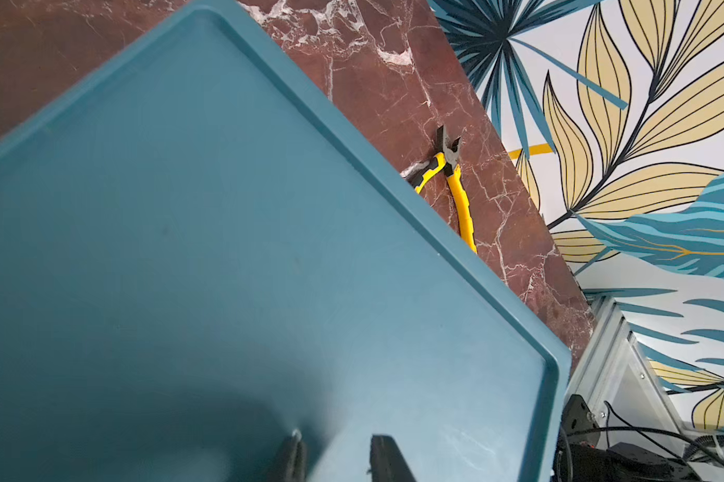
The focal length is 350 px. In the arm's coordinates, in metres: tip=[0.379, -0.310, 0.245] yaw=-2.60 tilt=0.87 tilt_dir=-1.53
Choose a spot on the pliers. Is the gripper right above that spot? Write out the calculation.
Pliers: pixel (446, 159)
Going straight down, the gripper lands at: (322, 443)
Error right in the image ≈ 0.289 m
Error up in the image ≈ 0.261 m
Image right, in the arm's axes = (cos(yaw), sin(yaw)) = (cos(-2.60), sin(-2.60)) = (-0.857, -0.516)
Image up, in the arm's axes = (-sin(yaw), cos(yaw)) = (0.516, -0.857)
Move = error right × image right + error up × image up = 0.289 × (-0.857, -0.516) + 0.261 × (0.516, -0.857) = (-0.113, -0.373) m
New position = tip + move = (0.379, -0.310) + (-0.113, -0.373) = (0.266, -0.683) m
Length of the move = √((-0.113)² + (-0.373)²) = 0.390 m
Lined up (within 0.02 m)? 0.390 ≥ 0.02, so no
